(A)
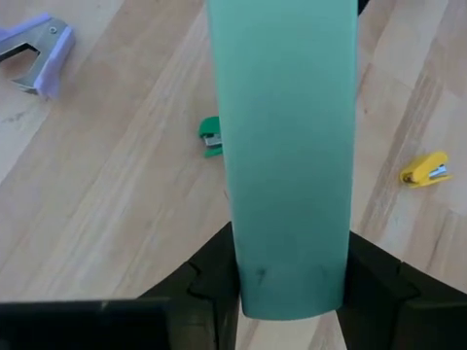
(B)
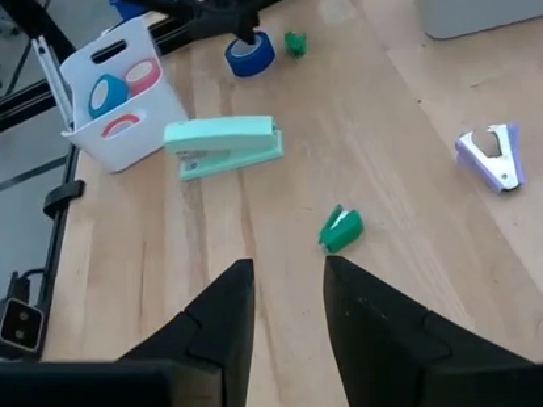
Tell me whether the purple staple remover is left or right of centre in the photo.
right

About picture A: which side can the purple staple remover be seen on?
left

